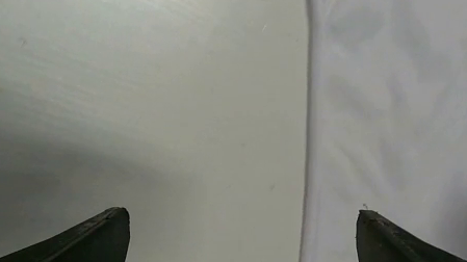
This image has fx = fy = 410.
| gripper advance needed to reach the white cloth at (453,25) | 25.9 cm |
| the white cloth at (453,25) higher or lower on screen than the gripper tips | Higher |
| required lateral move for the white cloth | Right |
